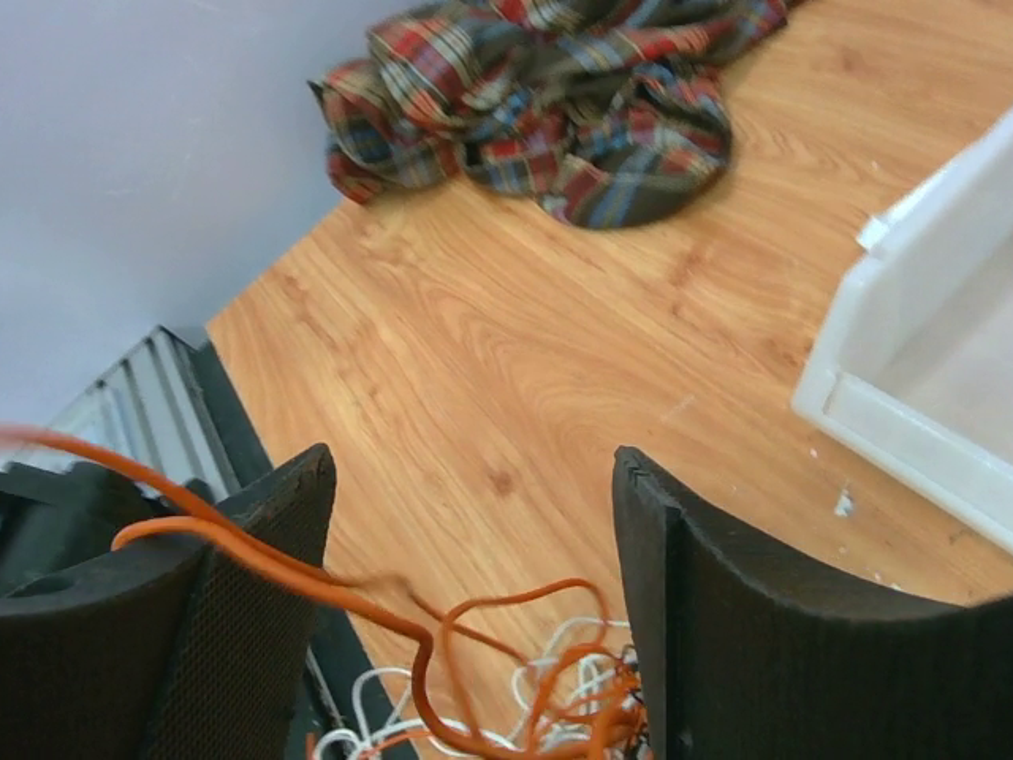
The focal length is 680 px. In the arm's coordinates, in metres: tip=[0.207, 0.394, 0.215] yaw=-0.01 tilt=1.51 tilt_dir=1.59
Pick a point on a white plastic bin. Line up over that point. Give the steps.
White plastic bin: pixel (990, 376)
Spot straight below the gripper: (678, 671)
Offset right in the image ≈ 0.158 m
Offset up in the image ≈ 0.107 m
Image right, in the arm's axes = (cos(yaw), sin(yaw)) = (cos(-0.01), sin(-0.01)) = (1.000, -0.010)
Image up, in the arm's axes = (-sin(yaw), cos(yaw)) = (0.010, 1.000)
Move = offset right × image right + offset up × image up = 0.158 × (1.000, -0.010) + 0.107 × (0.010, 1.000) = (0.159, 0.105) m
Goal = tip + move = (0.207, 0.394) + (0.159, 0.105) = (0.366, 0.499) m
Length of the move = √(0.159² + 0.105²) = 0.191 m
Lined up to begin with (within 0.02 m)? 0.191 ≥ 0.02, so no
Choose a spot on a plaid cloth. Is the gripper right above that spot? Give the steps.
Plaid cloth: pixel (548, 95)
Spot straight below the gripper: (678, 671)
Offset right in the image ≈ -0.016 m
Offset up in the image ≈ 0.348 m
Image right, in the arm's axes = (cos(yaw), sin(yaw)) = (cos(-0.01), sin(-0.01)) = (1.000, -0.010)
Image up, in the arm's axes = (-sin(yaw), cos(yaw)) = (0.010, 1.000)
Move = offset right × image right + offset up × image up = -0.016 × (1.000, -0.010) + 0.348 × (0.010, 1.000) = (-0.013, 0.348) m
Goal = tip + move = (0.207, 0.394) + (-0.013, 0.348) = (0.194, 0.742) m
Length of the move = √((-0.013)² + 0.348²) = 0.348 m
Lined up (within 0.02 m)? 0.348 ≥ 0.02, so no
